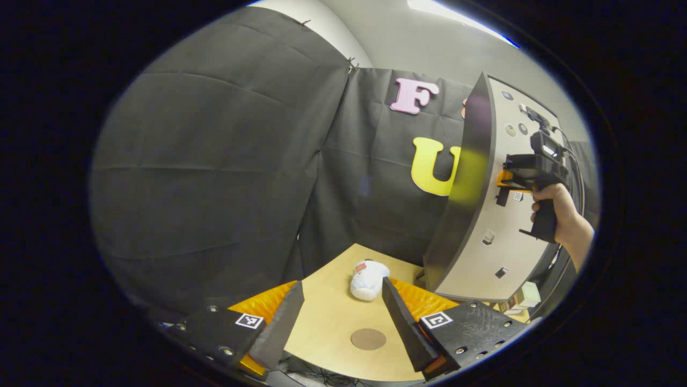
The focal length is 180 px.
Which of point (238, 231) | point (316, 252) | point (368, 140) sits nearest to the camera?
point (238, 231)

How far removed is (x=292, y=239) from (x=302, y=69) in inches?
44.03

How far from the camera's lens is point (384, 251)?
96.2 centimetres

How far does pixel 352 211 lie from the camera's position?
1007mm

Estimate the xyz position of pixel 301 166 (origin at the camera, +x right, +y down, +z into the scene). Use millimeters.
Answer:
(-229, -192, 935)

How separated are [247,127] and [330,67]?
0.743 meters

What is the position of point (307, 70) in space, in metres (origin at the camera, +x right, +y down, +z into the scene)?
(-0.187, -0.760, 0.662)

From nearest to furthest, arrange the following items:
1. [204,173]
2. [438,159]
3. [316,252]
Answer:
[204,173], [438,159], [316,252]

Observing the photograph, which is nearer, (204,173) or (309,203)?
(204,173)

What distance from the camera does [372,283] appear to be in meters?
0.497

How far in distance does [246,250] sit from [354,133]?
3.114 ft

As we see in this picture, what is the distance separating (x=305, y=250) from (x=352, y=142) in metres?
0.894

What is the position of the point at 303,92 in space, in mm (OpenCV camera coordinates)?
(-201, -610, 718)

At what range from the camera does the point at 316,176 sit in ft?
3.440

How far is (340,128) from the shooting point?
3.222 ft

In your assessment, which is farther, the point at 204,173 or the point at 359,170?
the point at 359,170

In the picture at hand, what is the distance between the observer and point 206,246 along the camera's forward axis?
535 mm

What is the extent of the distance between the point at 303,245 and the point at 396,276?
70.8 centimetres

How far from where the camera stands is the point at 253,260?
779mm

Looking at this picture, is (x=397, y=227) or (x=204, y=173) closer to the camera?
(x=204, y=173)

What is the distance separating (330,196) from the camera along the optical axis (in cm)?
104.2

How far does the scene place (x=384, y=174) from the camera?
0.918 meters

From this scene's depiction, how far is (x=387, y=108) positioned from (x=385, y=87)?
198mm
